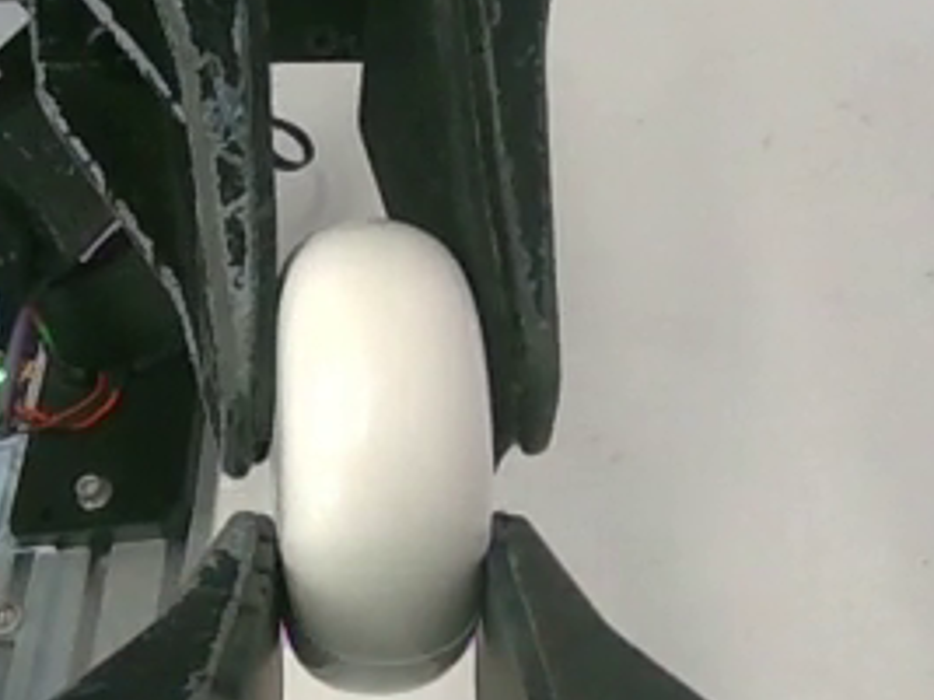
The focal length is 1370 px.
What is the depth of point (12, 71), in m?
0.445
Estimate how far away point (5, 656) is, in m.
0.477
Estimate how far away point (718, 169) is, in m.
0.542
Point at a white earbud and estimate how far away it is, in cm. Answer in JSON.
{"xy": [383, 442], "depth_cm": 12.2}
